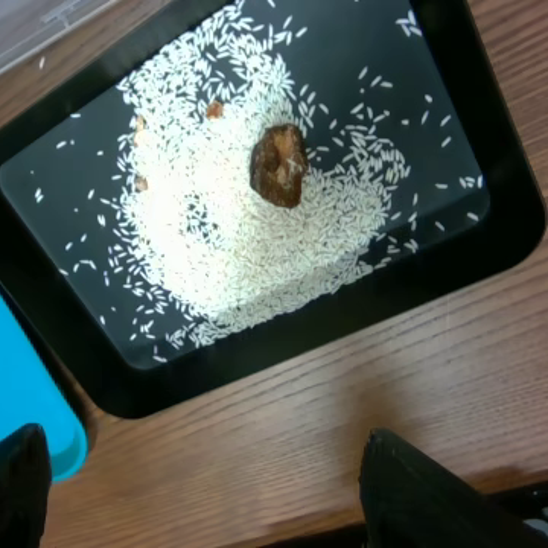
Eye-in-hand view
Q1. Is the black tray @ (134, 387) beyond where the jaws end up after a 160mm advance along their pointing direction?
A1. yes

Q2. Would you say the black tray @ (134, 387) is left or right of the gripper?
A2. left

